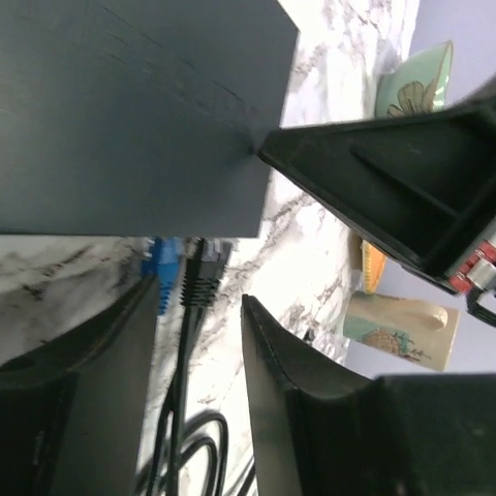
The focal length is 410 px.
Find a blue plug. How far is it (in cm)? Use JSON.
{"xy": [163, 252], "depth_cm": 14.9}
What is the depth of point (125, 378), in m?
0.098
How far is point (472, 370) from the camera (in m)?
0.637
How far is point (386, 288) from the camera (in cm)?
67.7
